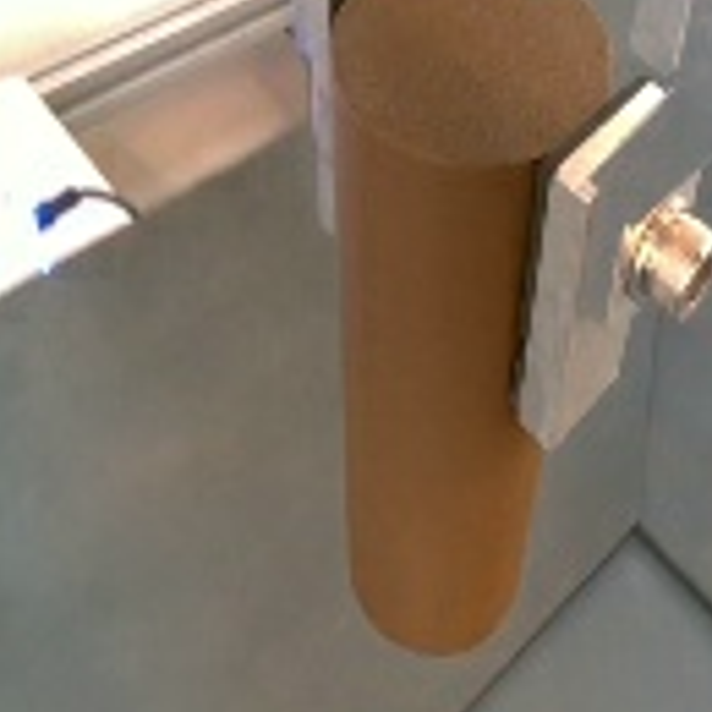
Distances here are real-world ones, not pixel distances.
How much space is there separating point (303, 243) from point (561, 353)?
0.778 ft

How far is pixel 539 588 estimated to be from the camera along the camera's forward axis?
0.405 metres

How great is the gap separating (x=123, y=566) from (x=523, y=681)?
0.194m

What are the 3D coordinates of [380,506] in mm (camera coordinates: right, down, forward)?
(5, 22, 163)

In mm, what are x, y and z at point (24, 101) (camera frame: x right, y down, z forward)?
(-244, -140, 663)

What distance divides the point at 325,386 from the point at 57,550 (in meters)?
0.115

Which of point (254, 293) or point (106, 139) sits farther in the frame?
point (106, 139)

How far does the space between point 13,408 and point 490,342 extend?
8.57 inches

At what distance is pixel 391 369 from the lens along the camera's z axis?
0.141 metres

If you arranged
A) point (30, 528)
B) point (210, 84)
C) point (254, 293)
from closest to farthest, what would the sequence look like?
point (30, 528), point (254, 293), point (210, 84)

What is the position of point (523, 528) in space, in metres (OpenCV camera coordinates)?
(0.034, 0.027, 0.174)

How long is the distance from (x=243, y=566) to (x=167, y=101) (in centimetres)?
48.5

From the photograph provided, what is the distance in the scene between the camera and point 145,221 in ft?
1.063

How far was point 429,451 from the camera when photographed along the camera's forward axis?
0.485ft

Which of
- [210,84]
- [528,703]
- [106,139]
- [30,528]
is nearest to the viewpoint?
[30,528]

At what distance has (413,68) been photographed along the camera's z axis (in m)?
0.125

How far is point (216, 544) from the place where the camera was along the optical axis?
333mm

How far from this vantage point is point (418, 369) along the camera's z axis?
0.137 m

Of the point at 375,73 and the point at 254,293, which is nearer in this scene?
the point at 375,73

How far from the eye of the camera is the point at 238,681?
1.101ft

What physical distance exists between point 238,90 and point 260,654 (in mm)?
505

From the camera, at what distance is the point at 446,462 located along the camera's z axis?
0.149 metres

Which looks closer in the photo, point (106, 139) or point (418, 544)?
point (418, 544)
